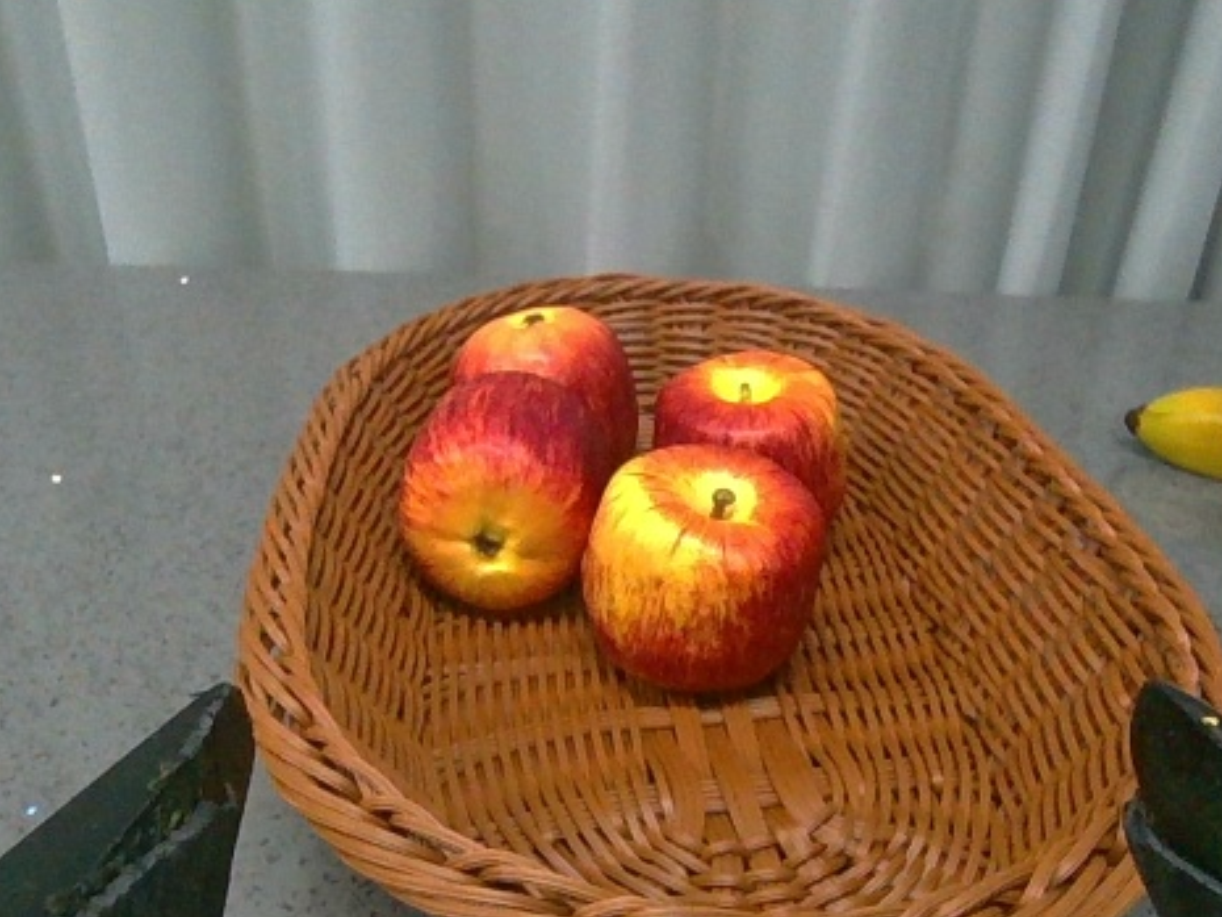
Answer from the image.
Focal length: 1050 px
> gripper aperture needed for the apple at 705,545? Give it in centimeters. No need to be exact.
6
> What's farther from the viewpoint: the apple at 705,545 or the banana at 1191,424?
banana
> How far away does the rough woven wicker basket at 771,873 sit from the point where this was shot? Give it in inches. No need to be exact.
10
